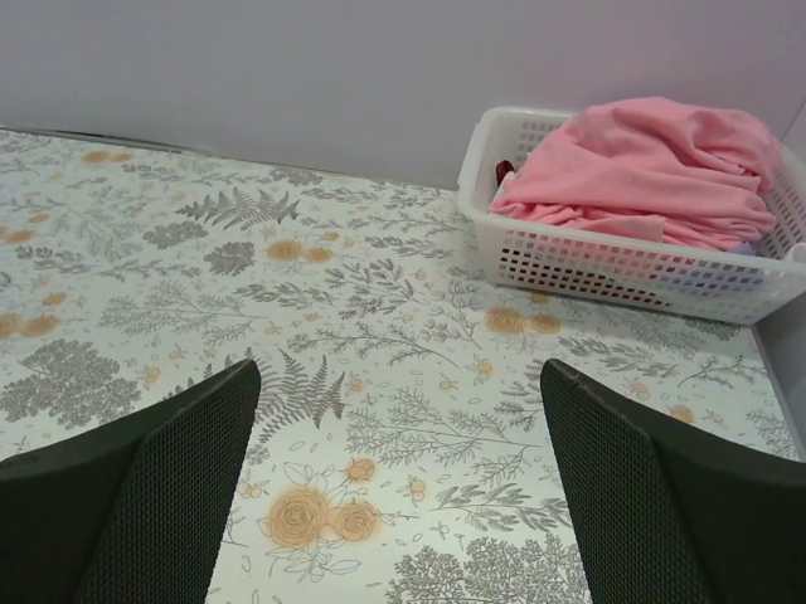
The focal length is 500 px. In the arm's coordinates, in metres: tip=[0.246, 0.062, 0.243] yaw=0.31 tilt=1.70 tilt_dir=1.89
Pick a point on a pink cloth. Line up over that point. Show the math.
Pink cloth: at (664, 170)
Where the gripper would land: below the image
Error right in the image ≈ 0.241 m
Error up in the image ≈ 0.326 m
Image right, in the arm's axes = (cos(yaw), sin(yaw)) = (cos(0.31), sin(0.31)) = (0.952, 0.305)
Image up, in the arm's axes = (-sin(yaw), cos(yaw)) = (-0.305, 0.952)
Move = error right × image right + error up × image up = 0.241 × (0.952, 0.305) + 0.326 × (-0.305, 0.952) = (0.130, 0.384) m
Goal = tip + move = (0.246, 0.062) + (0.130, 0.384) = (0.376, 0.446) m
Distance to move = √(0.130² + 0.384²) = 0.405 m
Already lined up (within 0.02 m)? 0.405 ≥ 0.02, so no
